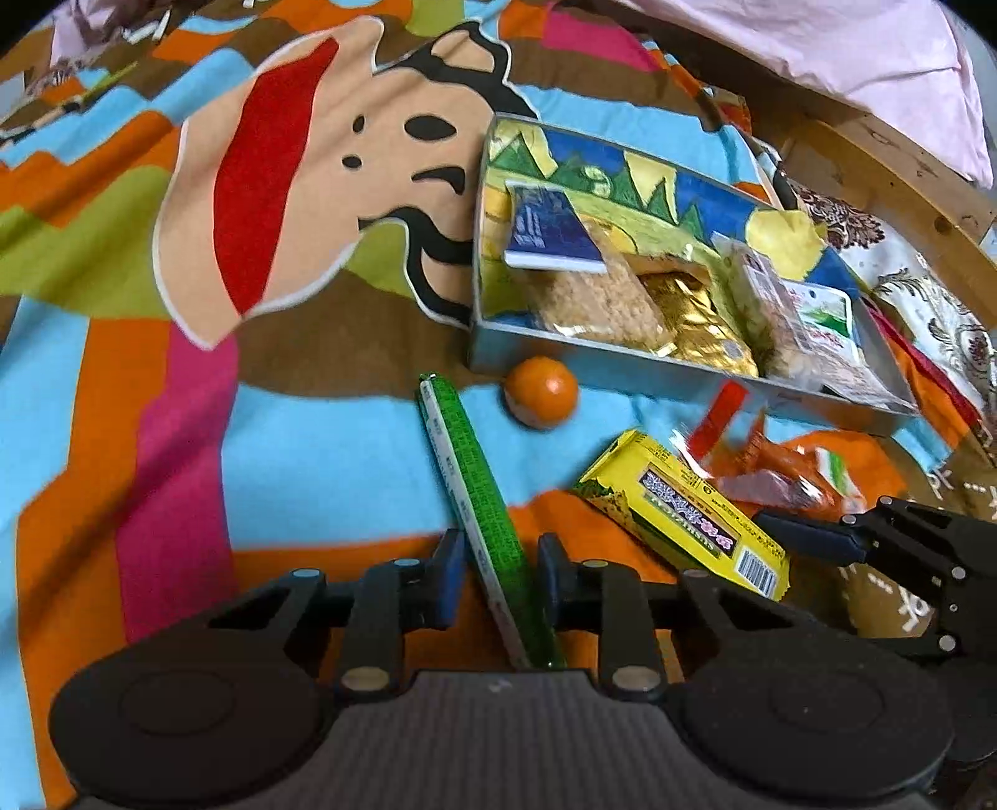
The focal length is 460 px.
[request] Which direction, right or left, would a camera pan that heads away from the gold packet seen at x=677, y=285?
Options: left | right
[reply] left
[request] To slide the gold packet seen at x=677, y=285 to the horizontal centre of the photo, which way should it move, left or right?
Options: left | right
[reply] left
